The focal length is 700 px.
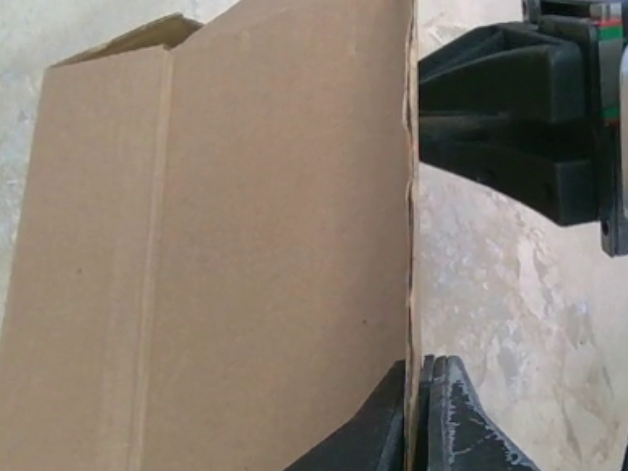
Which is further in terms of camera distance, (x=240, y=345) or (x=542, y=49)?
(x=542, y=49)

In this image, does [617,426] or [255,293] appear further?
[617,426]

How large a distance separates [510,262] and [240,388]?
10.92 inches

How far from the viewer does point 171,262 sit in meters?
0.193

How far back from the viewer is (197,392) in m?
0.175

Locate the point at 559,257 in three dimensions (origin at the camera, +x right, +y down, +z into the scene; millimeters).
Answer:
(156, 14, 428)

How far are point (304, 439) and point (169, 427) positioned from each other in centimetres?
4.0

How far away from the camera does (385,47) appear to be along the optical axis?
0.179 metres

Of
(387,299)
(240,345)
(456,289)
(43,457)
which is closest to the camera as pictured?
(387,299)

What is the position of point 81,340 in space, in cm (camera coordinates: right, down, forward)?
(-6.0, 2.8, 20.1)

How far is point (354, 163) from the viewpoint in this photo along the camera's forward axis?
17.1 centimetres

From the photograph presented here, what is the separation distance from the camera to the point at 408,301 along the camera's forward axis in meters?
0.141

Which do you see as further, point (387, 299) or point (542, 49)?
point (542, 49)

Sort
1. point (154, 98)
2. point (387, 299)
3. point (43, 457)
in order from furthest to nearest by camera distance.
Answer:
point (154, 98) → point (43, 457) → point (387, 299)

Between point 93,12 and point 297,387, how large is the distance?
26.8 cm

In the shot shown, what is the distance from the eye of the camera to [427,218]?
0.398m

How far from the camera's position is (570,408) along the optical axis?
386 mm

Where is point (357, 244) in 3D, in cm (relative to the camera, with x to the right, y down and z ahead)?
(1.1, 0.2, 16.2)

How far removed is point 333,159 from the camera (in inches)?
6.91

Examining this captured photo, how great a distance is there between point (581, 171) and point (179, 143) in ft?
0.384

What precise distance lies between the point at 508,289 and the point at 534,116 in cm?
21.2

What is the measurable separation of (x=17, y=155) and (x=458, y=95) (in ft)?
0.631

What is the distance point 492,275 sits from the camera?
40.0 cm
